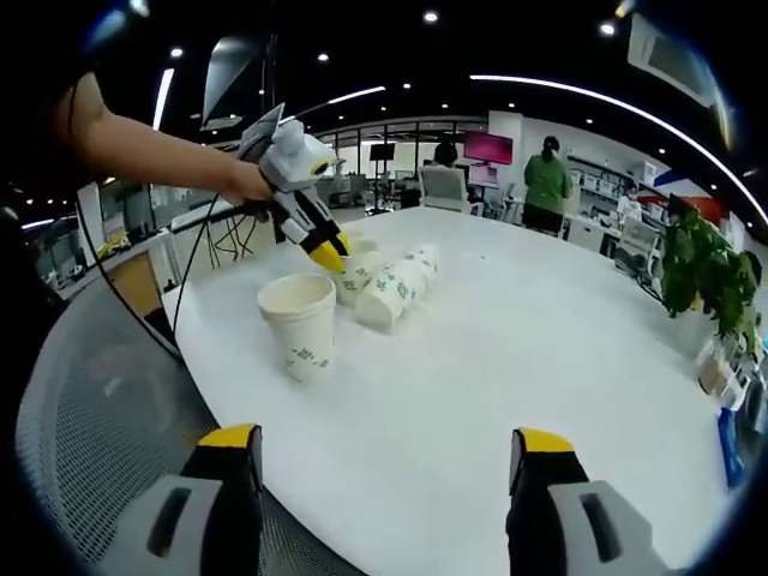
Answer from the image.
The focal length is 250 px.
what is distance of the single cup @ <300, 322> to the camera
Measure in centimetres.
19.5 cm.

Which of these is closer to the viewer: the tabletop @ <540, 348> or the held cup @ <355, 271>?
The tabletop.

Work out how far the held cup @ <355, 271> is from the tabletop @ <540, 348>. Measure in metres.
0.249 m.

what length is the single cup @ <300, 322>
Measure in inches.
3.7 in.

